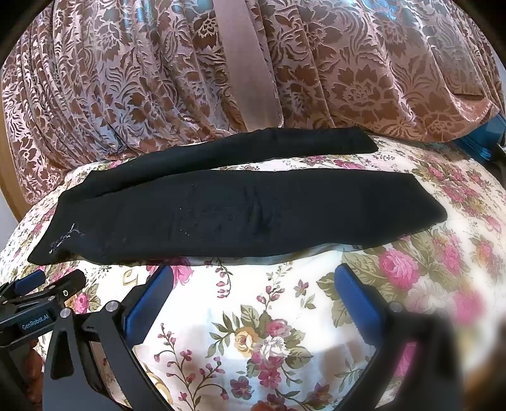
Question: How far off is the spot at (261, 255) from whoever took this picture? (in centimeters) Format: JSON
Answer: {"answer_cm": 19.1}

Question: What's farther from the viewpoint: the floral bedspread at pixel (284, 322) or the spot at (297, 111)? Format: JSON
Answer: {"answer": "spot at (297, 111)"}

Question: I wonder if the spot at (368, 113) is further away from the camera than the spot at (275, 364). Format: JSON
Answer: {"answer": true}

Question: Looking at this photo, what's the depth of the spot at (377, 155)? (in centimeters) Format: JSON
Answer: {"answer_cm": 38.1}

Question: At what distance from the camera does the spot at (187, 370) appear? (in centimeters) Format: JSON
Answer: {"answer_cm": 10.8}

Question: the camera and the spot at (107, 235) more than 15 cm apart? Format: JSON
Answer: {"answer": true}

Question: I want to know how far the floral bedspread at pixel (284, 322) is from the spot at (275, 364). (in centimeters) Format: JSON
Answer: {"answer_cm": 3.8}

